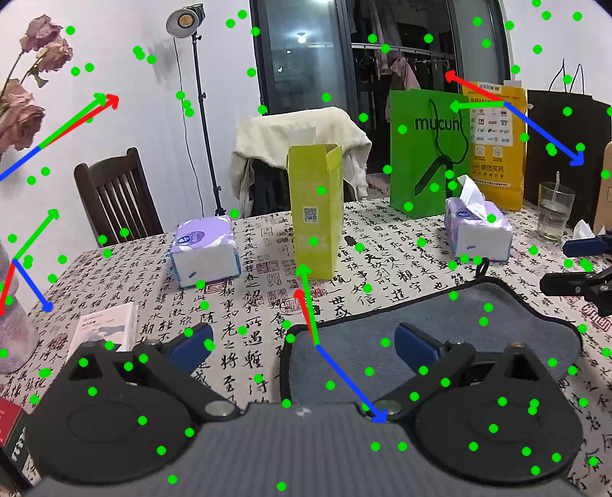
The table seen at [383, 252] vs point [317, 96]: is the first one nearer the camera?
Yes.
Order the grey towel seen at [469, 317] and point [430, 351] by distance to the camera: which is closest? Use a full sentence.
Between the grey towel seen at [469, 317] and point [430, 351], the one more in the foreground is point [430, 351].
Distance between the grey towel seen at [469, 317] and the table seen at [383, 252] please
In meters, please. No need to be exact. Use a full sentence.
Taking depth into account, the grey towel seen at [469, 317] and the table seen at [383, 252] are 0.20 m apart.
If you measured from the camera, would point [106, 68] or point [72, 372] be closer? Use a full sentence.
Between point [106, 68] and point [72, 372], the one that comes first in depth is point [72, 372].
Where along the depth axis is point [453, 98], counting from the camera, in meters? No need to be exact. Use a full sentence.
Point [453, 98] appears at a camera distance of 0.48 m.
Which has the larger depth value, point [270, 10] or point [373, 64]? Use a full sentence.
Between point [270, 10] and point [373, 64], the object deeper in the scene is point [373, 64].
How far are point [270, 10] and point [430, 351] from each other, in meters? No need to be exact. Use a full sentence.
Point [270, 10] and point [430, 351] sit about 2.23 m from each other.
